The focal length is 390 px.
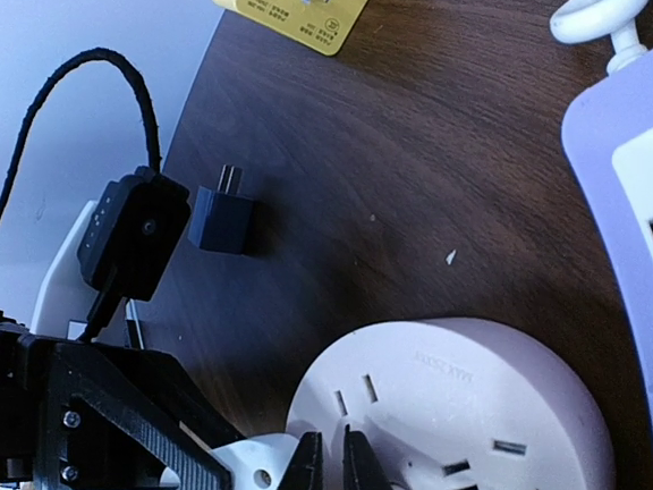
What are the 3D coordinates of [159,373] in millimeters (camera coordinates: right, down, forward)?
(-68, 52, 141)

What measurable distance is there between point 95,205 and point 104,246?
0.084ft

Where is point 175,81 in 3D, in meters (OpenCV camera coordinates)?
(-0.178, -0.192, 0.400)

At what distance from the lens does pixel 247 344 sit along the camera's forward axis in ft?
0.675

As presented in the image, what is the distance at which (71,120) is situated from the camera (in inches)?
14.48

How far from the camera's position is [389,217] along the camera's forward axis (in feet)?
0.454

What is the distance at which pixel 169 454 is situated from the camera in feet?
0.312

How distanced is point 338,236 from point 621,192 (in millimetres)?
116

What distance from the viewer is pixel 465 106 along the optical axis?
0.385 feet

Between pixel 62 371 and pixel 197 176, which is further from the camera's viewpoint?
pixel 197 176

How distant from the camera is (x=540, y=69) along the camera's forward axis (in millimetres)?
96

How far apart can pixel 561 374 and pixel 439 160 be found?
0.258ft

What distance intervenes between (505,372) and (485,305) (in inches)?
1.51

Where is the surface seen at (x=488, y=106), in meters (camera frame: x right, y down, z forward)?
(0.052, -0.044, 0.110)

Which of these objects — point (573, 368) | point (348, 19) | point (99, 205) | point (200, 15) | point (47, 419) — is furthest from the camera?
point (200, 15)

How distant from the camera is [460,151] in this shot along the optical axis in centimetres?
11.7

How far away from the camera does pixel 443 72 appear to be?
0.412 feet

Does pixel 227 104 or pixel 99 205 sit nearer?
pixel 99 205

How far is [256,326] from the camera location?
20.1cm

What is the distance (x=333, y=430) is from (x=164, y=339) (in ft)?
0.893

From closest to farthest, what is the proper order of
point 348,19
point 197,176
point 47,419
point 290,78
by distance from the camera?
1. point 47,419
2. point 348,19
3. point 290,78
4. point 197,176

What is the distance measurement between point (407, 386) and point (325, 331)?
7.4cm

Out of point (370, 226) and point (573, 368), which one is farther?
point (370, 226)
